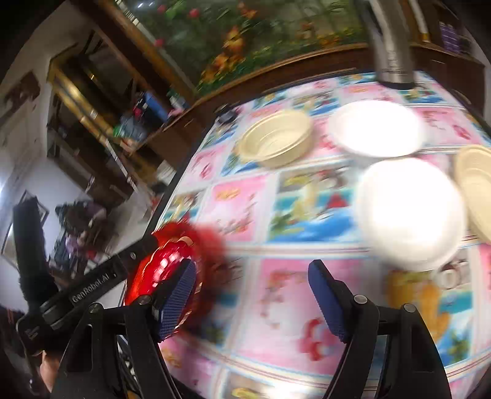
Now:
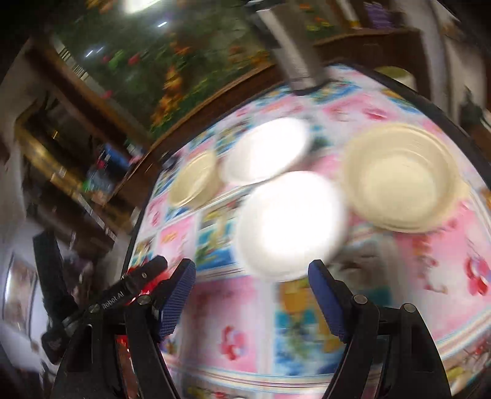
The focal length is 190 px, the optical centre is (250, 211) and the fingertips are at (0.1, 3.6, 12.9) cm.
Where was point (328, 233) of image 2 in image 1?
[443, 230]
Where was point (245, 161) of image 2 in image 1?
[346, 131]
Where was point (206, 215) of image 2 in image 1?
[287, 178]
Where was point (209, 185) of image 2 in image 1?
[299, 145]
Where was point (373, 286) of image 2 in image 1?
[461, 289]
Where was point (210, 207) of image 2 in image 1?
[294, 171]
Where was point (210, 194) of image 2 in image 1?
[295, 156]
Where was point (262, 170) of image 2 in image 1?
[370, 146]
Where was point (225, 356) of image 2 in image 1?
[306, 355]
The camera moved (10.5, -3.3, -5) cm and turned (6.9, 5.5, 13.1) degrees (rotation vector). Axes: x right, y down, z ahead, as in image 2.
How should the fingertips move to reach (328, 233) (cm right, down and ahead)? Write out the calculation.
In image 1: (443, 230)
Lens distortion: too large to triangulate
Depth by eye: about 20.4 cm
Right of the camera: about 8.9 cm
Down from the camera: about 2.5 cm
Offset = (right, down, depth) - fingertips = (8.9, 2.5, 20.4) - (0.1, 3.6, 12.9) = (8.8, -1.1, 7.5) cm
Between the fingers? no
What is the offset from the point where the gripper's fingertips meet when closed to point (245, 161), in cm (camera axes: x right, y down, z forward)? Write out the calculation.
In image 1: (346, 131)
Lens distortion: too large to triangulate
Depth by eye: about 32.4 cm
Right of the camera: about -1.0 cm
Down from the camera: about -8.7 cm
Offset = (right, down, depth) - fingertips = (-1.0, -8.7, 32.4) - (0.1, 3.6, 12.9) = (-1.1, -12.3, 19.5) cm
Between the fingers? no
